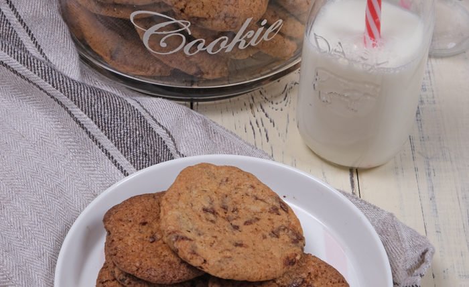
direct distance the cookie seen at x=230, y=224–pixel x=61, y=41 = 0.231 m
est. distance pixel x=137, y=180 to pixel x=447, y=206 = 0.210 m
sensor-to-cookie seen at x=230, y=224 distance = 0.604 m
